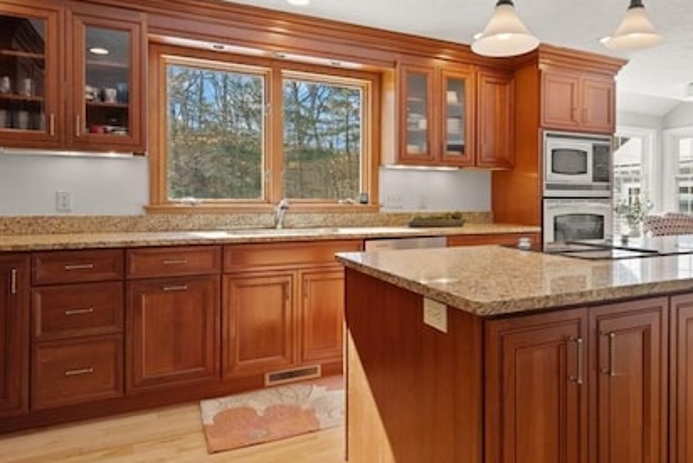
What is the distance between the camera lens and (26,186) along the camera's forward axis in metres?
3.19

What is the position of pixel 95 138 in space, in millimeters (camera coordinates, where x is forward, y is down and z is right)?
(3053, -544, -1418)

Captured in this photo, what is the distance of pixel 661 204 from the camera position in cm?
619

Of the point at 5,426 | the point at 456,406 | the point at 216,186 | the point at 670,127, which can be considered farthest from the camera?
the point at 670,127

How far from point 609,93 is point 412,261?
346cm

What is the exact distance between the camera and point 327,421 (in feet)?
8.96

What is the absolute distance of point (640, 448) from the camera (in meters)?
1.38

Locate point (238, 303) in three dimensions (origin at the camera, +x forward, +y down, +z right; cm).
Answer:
(308, 41, -61)

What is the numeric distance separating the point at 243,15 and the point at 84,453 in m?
2.58

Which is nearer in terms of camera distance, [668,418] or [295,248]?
[668,418]

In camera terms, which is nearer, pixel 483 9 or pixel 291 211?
pixel 483 9

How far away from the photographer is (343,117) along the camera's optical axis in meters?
4.02

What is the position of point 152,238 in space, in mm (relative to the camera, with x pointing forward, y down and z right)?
(2935, 25, -1049)

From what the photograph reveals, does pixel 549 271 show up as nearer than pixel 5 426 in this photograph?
Yes

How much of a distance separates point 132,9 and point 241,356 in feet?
7.05

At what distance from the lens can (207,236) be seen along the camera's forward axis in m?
3.05

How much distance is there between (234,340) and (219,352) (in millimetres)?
101

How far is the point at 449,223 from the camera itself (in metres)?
3.98

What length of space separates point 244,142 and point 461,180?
6.22 feet

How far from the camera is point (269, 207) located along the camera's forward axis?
3774mm

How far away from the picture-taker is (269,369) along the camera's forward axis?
3175 mm

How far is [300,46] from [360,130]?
2.90 feet

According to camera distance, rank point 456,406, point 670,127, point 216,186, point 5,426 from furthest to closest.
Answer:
1. point 670,127
2. point 216,186
3. point 5,426
4. point 456,406
